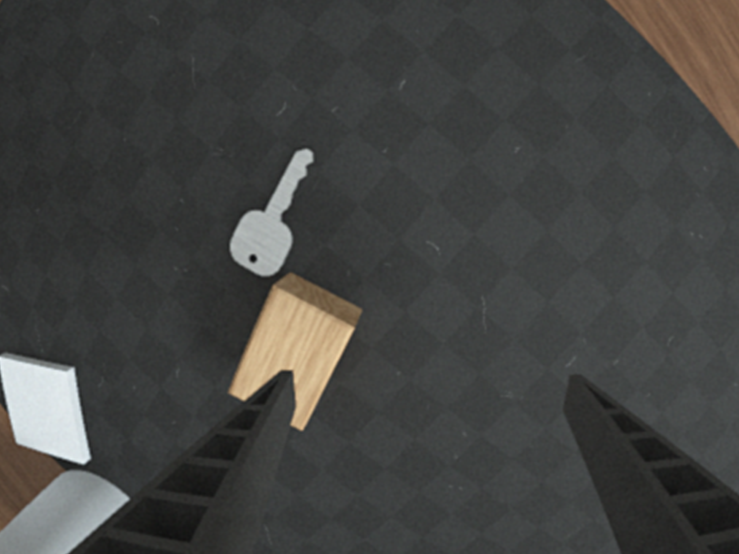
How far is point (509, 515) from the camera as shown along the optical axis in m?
0.221

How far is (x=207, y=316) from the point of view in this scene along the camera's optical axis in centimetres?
21.5

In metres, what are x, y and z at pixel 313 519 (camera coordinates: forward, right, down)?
(0.232, -0.031, 0.126)

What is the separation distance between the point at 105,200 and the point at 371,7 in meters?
0.149

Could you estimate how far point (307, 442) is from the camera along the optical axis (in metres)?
0.223

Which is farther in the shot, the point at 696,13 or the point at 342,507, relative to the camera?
the point at 342,507

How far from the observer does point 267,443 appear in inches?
4.56

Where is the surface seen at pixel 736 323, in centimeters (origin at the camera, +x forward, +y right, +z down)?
(19.1, 17.9, 2.1)

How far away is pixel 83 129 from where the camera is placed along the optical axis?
20.4cm

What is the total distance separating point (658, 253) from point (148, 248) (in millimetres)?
232

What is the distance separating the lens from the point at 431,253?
0.200m

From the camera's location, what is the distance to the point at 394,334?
0.683 ft

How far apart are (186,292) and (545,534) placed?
219 millimetres

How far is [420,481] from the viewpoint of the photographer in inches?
8.72

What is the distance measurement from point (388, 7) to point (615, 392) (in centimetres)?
20.0

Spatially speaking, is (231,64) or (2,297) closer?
(231,64)
